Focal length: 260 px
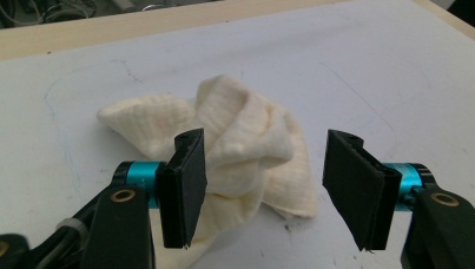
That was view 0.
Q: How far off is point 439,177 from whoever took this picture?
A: Roughly 23.9 cm
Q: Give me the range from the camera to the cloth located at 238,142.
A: Roughly 12.3 cm
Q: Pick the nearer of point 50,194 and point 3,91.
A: Point 50,194
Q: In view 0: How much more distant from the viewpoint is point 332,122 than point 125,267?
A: Roughly 21.0 cm
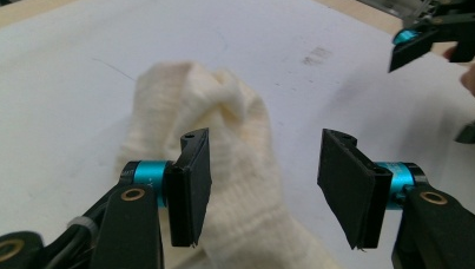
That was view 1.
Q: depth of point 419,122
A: Roughly 27.6 cm
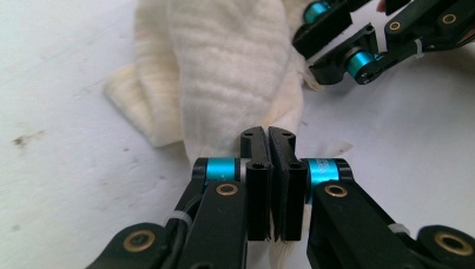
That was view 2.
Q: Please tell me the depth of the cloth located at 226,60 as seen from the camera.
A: Roughly 12.3 cm
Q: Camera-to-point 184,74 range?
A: Roughly 12.0 cm
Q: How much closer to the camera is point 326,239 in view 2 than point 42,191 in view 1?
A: 11.8 cm
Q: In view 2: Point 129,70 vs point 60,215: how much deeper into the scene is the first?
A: Roughly 4.0 cm
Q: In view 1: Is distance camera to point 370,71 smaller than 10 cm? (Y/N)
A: N
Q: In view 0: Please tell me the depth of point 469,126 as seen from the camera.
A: Roughly 29.2 cm
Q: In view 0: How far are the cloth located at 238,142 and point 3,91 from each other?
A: Roughly 22.1 cm
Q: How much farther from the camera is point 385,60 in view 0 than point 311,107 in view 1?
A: 7.6 cm
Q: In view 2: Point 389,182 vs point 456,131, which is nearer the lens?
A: Point 389,182
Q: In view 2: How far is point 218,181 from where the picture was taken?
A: Roughly 7.5 cm
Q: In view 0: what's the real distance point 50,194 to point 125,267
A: Roughly 16.4 cm
